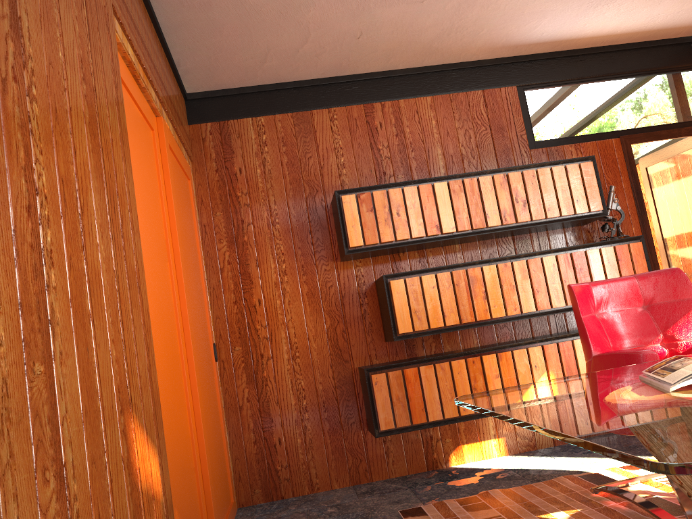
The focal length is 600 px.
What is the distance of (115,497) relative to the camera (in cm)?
130

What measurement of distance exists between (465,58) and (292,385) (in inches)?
95.3

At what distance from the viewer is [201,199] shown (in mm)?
3774

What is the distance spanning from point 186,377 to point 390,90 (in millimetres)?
2345

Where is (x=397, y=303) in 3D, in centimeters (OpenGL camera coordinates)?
(30, -26, -347)

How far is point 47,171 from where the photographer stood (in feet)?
3.90

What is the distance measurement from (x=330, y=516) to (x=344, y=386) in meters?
0.83

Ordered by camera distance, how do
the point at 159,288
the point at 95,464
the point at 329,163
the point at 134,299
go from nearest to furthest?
the point at 95,464
the point at 134,299
the point at 159,288
the point at 329,163

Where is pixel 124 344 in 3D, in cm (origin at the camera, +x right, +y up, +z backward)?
(-58, -22, -156)

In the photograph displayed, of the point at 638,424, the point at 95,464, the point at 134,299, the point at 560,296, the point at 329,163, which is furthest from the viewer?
the point at 329,163

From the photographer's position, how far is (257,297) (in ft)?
12.2

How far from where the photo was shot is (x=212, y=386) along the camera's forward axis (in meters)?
3.32

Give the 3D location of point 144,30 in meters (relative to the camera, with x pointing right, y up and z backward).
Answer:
(-0.89, 1.02, -2.67)

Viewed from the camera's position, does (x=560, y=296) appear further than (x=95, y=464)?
Yes

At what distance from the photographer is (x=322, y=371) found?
12.1ft

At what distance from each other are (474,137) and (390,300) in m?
1.31

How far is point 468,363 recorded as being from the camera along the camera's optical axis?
136 inches

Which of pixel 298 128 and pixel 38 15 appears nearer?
pixel 38 15

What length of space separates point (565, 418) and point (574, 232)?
115 inches

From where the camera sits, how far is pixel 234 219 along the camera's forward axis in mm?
3775

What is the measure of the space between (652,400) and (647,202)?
4.29 meters

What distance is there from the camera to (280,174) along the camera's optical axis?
3.84 meters

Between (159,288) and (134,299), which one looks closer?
(134,299)
